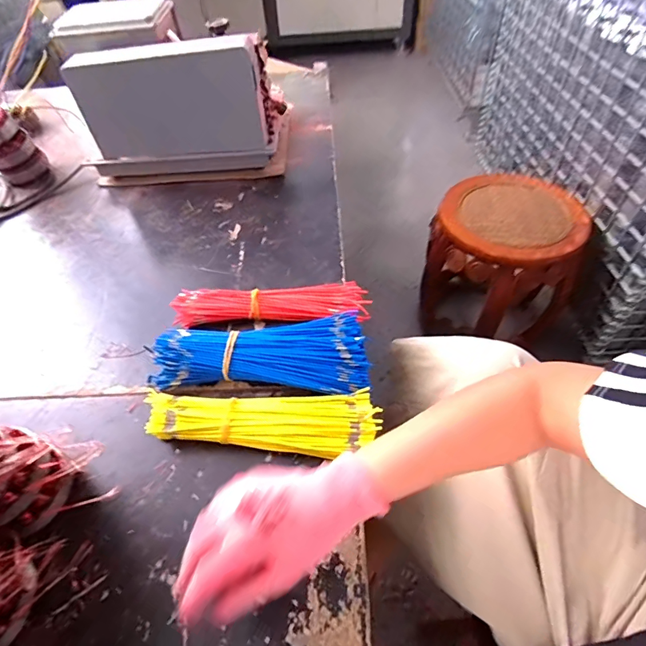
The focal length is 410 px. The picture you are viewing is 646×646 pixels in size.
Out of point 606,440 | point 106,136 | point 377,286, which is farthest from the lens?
point 377,286

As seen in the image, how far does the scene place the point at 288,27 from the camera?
7.875ft

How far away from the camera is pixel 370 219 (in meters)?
1.93

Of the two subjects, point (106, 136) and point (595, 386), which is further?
point (106, 136)

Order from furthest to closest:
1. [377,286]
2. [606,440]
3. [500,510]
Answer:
[377,286] → [500,510] → [606,440]

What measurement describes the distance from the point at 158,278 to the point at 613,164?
90.4 centimetres

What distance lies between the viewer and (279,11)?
2319mm

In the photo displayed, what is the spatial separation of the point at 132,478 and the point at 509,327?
3.449ft

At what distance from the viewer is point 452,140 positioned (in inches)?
71.00

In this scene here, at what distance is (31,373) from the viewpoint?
0.51m

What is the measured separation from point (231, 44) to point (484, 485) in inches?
27.29

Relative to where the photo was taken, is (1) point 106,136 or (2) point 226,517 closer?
(2) point 226,517

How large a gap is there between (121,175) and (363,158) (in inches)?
54.34

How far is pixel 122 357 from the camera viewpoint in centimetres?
51.7

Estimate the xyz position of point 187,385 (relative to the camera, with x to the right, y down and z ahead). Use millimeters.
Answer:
(-156, 72, 476)

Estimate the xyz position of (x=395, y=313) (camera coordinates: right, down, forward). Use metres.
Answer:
(0.219, -0.028, 1.239)

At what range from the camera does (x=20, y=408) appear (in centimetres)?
47.4

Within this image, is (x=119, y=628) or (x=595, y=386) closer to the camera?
(x=595, y=386)

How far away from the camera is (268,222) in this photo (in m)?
0.67

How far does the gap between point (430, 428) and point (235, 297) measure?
310mm

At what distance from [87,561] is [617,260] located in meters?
1.02

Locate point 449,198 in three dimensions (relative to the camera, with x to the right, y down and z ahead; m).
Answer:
(0.302, -0.298, 0.982)

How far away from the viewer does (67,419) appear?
0.46 m
